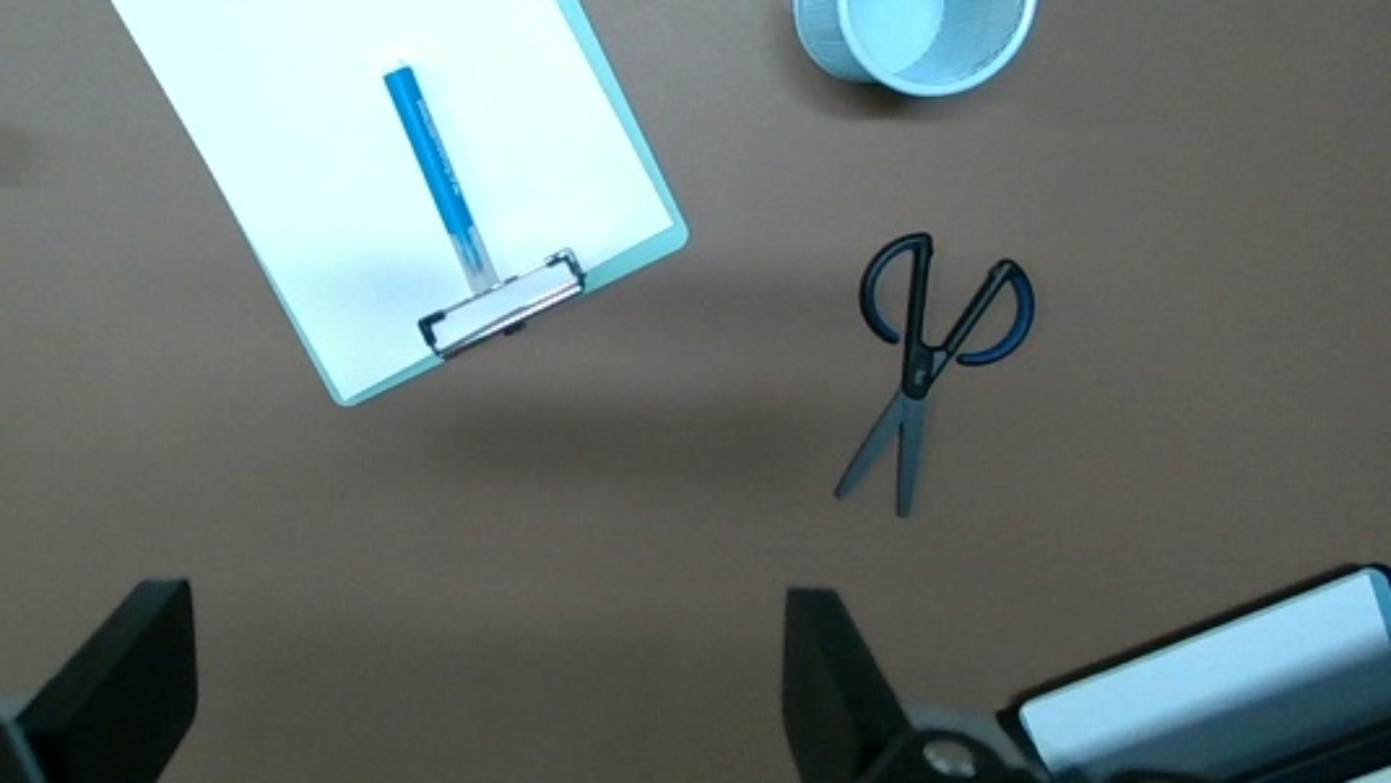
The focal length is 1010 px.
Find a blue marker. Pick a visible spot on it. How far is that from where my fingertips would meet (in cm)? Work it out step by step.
Where the fingertips would meet: pixel (499, 612), depth ≈ 16.4 cm
Blue marker: pixel (406, 92), depth ≈ 53.5 cm
Ahead = object depth - fingertip depth = 53.5 - 16.4 = 37.1 cm
Right of the fingertips ≈ -7.3 cm
Down from the fingertips ≈ -14.2 cm
Total distance = √(ahead² + right² + down²) = √(37.1² + (-7.3)² + (-14.2)²) = 40.4 cm
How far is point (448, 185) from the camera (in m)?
0.543
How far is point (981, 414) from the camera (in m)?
0.571
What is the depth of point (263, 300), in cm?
56.3
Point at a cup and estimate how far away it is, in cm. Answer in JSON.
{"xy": [913, 1], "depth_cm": 53.2}
